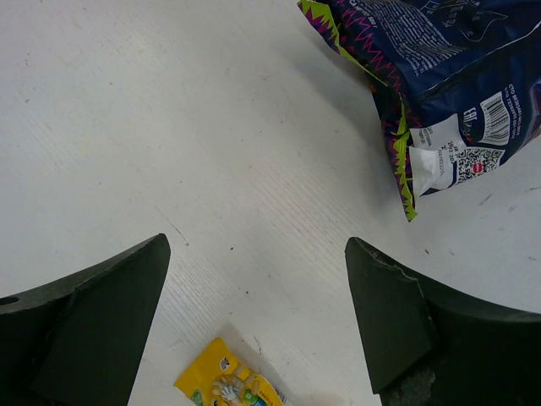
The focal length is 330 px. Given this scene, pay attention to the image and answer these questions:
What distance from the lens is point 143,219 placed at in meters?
0.275

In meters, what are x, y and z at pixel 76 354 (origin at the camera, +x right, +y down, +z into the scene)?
(-0.047, 0.036, 0.080)

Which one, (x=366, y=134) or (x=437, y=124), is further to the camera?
(x=366, y=134)

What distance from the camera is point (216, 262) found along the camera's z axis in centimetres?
27.4

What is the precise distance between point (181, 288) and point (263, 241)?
0.078 meters

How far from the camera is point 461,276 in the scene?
0.279 metres

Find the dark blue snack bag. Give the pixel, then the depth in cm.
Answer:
(439, 51), 20.1 cm

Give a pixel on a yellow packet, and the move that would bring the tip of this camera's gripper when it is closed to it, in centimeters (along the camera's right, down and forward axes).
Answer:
(232,385), offset (-2.1, 11.3, 9.1)

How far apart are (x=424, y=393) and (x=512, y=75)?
21.7cm

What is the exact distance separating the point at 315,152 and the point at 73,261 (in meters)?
0.221

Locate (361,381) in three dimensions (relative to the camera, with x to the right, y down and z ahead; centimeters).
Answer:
(7.5, 14.2, 27.1)

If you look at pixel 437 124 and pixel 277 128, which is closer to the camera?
pixel 437 124

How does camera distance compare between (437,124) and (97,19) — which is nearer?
(437,124)

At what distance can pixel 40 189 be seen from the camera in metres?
0.274

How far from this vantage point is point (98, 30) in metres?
0.285

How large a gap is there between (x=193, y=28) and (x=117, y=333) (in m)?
0.271

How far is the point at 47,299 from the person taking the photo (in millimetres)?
76

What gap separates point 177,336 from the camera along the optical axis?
0.269 metres

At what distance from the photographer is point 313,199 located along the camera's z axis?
28.0 centimetres
